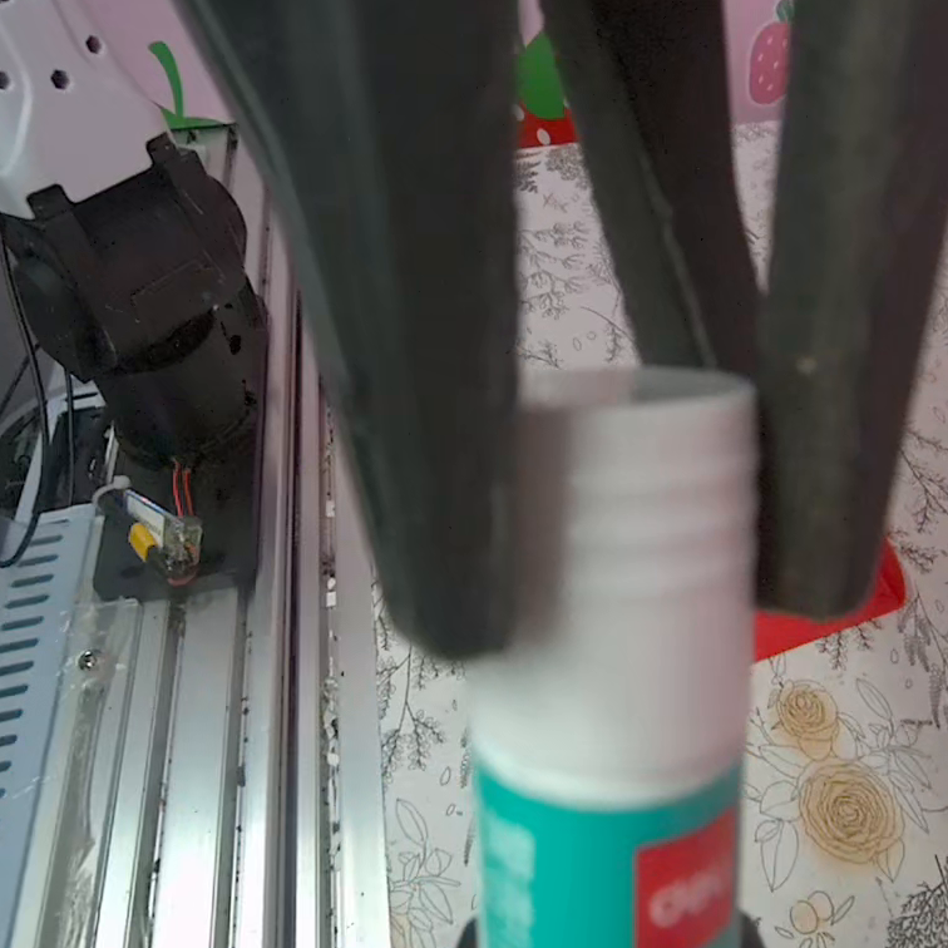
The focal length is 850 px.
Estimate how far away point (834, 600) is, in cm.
6.1
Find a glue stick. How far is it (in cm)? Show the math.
Position in the image: (587, 916)
Edges: (479, 807), (736, 818)
Size in pixels = sqrt((736 - 479)**2 + (818 - 807)**2) = 257 px
Actual size ~ 1.8 cm
Depth = focal length * actual size / size in pixels = 850 * 1.8 / 257 = 6.0 cm
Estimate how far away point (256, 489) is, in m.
0.410
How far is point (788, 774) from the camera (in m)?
0.330
